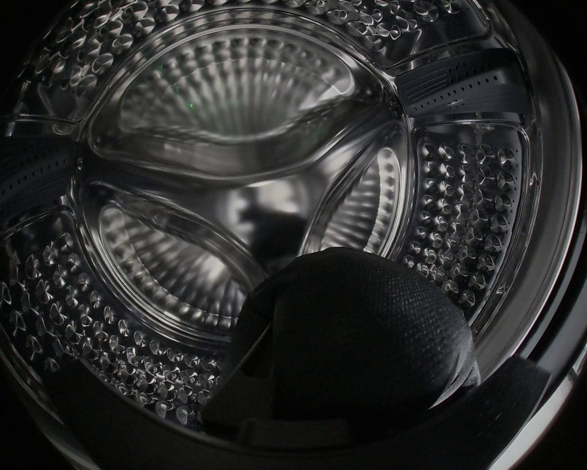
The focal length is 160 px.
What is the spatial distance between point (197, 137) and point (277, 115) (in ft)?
0.253

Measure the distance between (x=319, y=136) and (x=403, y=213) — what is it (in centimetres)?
21.1

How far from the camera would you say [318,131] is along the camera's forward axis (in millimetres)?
147

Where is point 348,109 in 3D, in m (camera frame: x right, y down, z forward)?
(0.066, -0.149, 0.154)

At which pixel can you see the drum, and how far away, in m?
(245, 121), 0.123 m

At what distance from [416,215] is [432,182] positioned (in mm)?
64

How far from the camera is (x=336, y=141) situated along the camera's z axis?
0.513 feet

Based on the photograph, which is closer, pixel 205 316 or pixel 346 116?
pixel 346 116

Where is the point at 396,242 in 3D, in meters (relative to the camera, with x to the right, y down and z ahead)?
(0.194, 0.015, 0.265)

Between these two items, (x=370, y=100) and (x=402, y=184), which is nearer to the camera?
(x=370, y=100)

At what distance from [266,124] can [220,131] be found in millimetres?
43

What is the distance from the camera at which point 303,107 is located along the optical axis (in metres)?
0.137

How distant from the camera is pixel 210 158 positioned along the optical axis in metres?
0.125

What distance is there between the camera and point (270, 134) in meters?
0.132

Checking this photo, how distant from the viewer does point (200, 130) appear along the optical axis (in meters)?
0.114

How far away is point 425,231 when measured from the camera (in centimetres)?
21.6

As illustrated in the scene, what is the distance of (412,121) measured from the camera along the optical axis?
0.176 m

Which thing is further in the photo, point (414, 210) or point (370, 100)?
point (414, 210)
